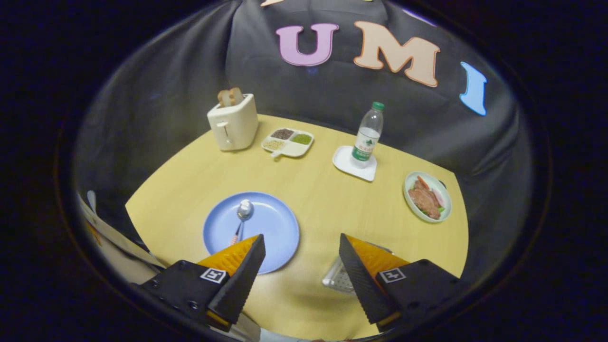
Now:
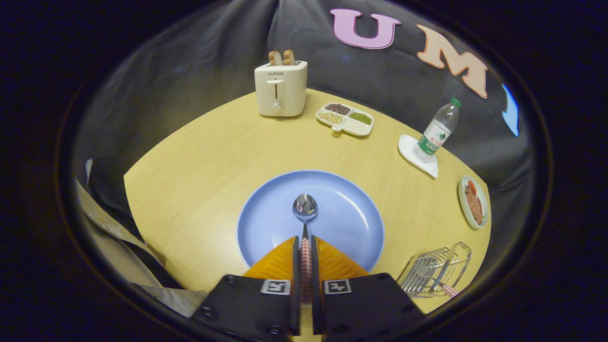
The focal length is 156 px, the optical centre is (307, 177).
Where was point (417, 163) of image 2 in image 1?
[351, 170]
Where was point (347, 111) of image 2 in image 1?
[290, 134]
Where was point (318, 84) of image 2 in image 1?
[273, 108]
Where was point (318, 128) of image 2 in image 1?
[263, 156]
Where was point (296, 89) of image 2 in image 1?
[241, 126]
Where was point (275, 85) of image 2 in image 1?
[224, 127]
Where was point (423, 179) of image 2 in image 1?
[357, 184]
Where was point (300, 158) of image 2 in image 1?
[247, 183]
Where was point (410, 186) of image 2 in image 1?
[340, 193]
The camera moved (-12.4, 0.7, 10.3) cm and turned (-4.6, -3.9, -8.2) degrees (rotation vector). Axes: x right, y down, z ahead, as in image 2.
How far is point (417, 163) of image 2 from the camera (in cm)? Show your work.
Same point in image 1: (351, 170)
Lens distortion: too large to triangulate
Depth by eye ≈ 33.8 cm
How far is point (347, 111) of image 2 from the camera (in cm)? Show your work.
Same point in image 1: (290, 134)
Lens distortion: too large to triangulate
Depth by eye ≈ 44.6 cm
